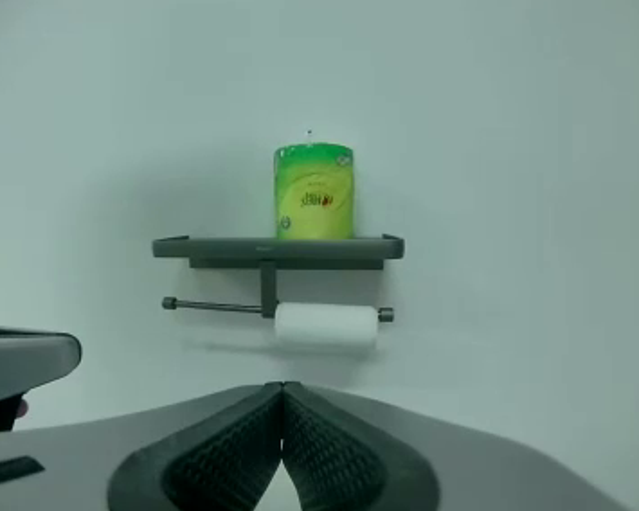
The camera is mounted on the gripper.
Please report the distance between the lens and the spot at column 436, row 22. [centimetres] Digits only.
32.1
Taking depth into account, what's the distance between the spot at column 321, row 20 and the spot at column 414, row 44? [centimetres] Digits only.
14.3
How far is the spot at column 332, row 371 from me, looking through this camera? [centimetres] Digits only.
38.9
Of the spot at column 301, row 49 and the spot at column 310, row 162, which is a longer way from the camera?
spot at column 301, row 49
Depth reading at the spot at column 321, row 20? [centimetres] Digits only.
33.0
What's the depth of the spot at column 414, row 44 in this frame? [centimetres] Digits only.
32.8
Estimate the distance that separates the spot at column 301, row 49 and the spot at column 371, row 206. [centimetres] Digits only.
25.3
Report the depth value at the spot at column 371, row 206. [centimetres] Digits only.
36.0
